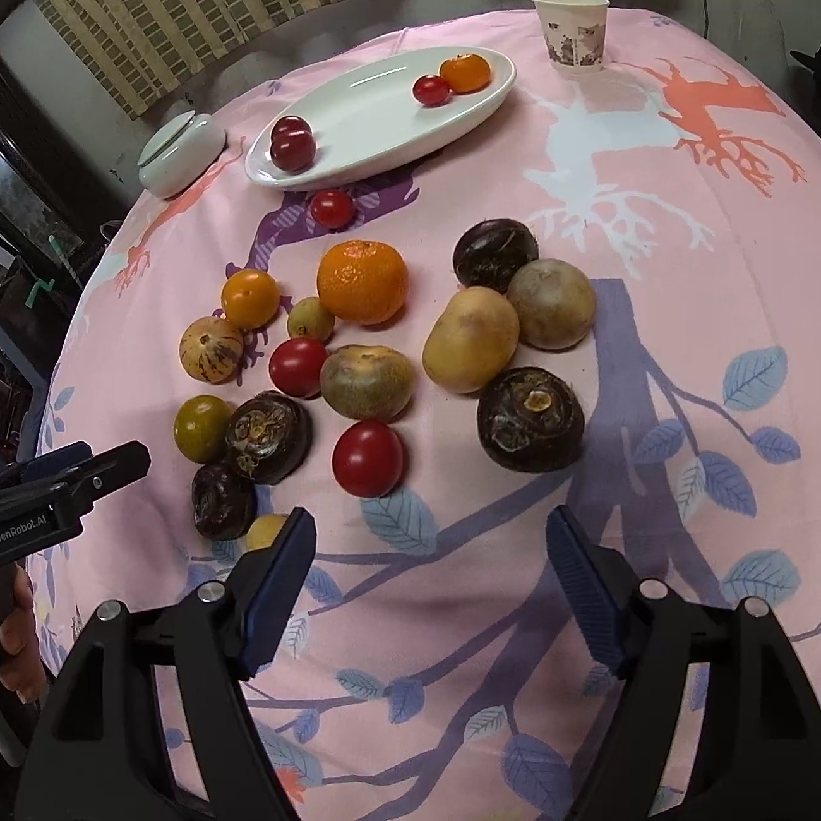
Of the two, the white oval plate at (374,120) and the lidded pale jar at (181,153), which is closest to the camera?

Pretty sure it's the white oval plate.

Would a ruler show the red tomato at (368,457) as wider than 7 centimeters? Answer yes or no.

No

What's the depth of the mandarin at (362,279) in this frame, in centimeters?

Around 17.3 centimeters.

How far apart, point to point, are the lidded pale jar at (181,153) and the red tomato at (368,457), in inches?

Around 19.7 inches.

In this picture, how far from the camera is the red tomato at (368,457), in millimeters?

Maybe 154 millimeters.

